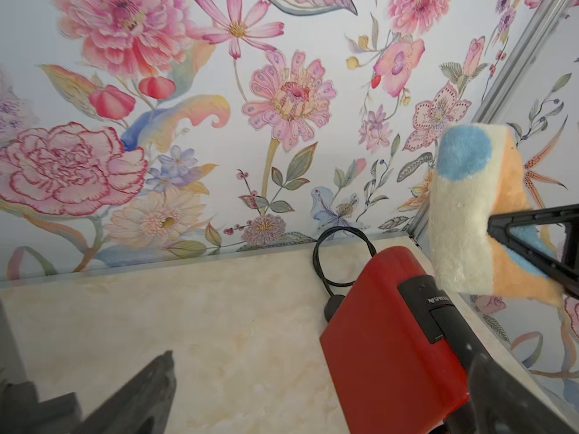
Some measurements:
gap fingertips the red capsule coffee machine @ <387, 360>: 29.5 centimeters
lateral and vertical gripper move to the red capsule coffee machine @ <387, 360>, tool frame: right: 7.4 centimeters / down: 22.5 centimeters
